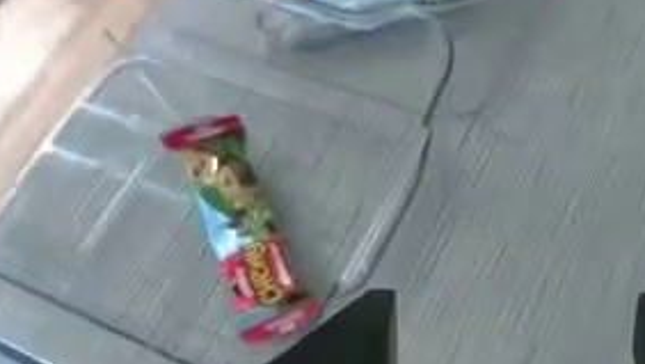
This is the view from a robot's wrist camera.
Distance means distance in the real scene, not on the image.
distance from pixel 620,296 to pixel 598,236?
Answer: about 3.4cm
Which sits closer to the camera, pixel 216,30 or pixel 303,191, in this frame?
Answer: pixel 303,191
Which of pixel 72,10 or pixel 584,200 is the shorter distance from the camera?
Answer: pixel 584,200
I'd like the distance from the camera to pixel 513,120.
Answer: about 40.8cm
